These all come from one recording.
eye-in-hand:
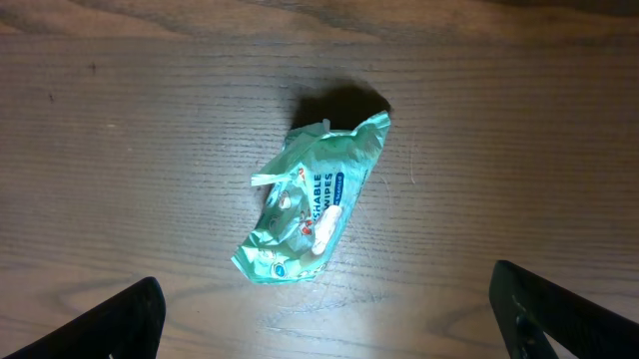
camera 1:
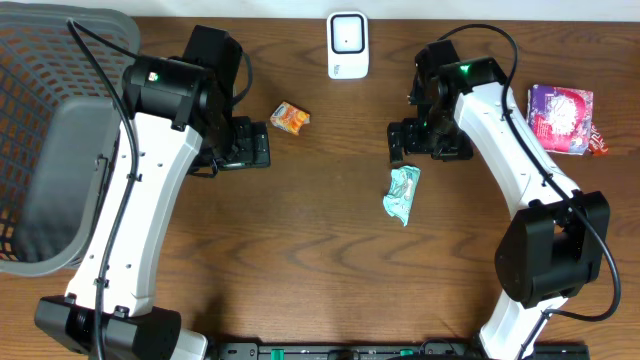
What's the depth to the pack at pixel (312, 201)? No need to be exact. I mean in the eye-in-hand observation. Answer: Approximately 0.16 meters.
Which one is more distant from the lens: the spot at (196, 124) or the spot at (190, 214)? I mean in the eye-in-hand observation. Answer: The spot at (190, 214).
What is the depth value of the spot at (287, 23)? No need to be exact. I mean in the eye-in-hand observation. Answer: Approximately 0.17 meters.
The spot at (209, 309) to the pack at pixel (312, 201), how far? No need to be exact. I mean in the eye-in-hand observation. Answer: Approximately 0.18 meters.
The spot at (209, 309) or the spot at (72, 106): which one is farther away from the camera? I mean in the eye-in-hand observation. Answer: The spot at (209, 309).
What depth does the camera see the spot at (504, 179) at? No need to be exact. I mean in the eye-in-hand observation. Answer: Approximately 0.20 meters.
